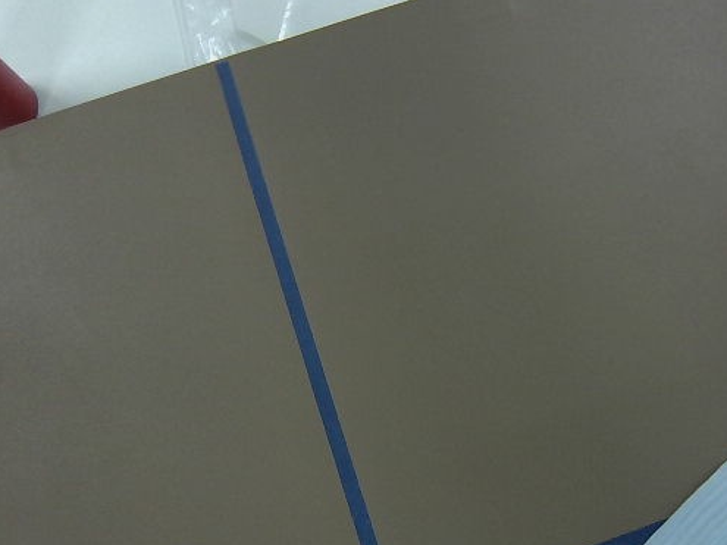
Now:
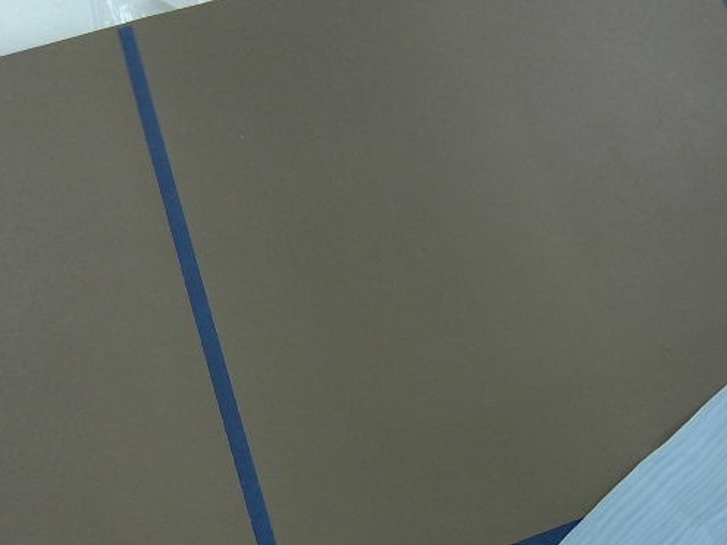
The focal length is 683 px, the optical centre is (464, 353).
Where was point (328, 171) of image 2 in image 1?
[414, 190]
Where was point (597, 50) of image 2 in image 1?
[668, 65]
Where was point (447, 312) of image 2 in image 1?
[530, 322]
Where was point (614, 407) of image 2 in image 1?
[695, 411]
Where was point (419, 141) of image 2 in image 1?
[499, 160]
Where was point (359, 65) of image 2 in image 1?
[440, 89]
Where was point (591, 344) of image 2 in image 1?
[671, 350]
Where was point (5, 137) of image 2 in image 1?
[117, 168]
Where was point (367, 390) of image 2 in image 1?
[457, 397]
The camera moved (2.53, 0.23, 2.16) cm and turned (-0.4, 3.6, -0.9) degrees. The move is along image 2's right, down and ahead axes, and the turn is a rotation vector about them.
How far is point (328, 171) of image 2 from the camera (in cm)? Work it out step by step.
In image 1: (414, 190)
Lens distortion: small
Corrected for the turn = (414, 190) rotated by (0.4, -3.6, 0.9) degrees = (373, 183)
Disparity in x = 373 - 328 = 45 px
Pixels from centre = 373 - 464 = -91 px
Depth = (focal length * move right - pixels from centre * move ahead) / disparity = (683 * 2.53 - (-91) * 2.16) / 45 = (1727.99 - (-196.56)) / 45 = 1924.55 / 45 = 42.8 cm
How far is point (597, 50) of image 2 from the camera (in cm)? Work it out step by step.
In image 1: (668, 65)
Lens distortion: small
Corrected for the turn = (668, 65) rotated by (0.4, -3.6, 0.9) degrees = (627, 67)
Disparity in x = 627 - 597 = 30 px
Pixels from centre = 627 - 464 = 163 px
Depth = (focal length * move right - pixels from centre * move ahead) / disparity = (683 * 2.53 - 163 * 2.16) / 30 = (1727.99 - 352.08) / 30 = 1375.91 / 30 = 45.9 cm
